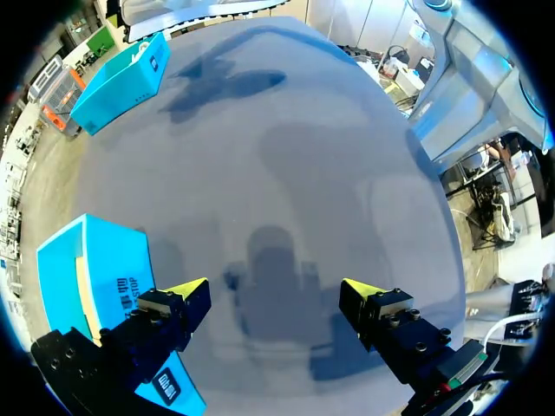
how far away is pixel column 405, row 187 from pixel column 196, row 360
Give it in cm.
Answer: 50.4 cm
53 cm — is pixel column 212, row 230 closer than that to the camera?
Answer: yes
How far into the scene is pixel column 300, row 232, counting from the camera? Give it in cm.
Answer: 27.5 cm
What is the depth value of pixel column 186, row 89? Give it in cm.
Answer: 36.4 cm
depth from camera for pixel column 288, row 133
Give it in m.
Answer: 0.322 m
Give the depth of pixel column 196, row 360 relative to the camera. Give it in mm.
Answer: 213 mm
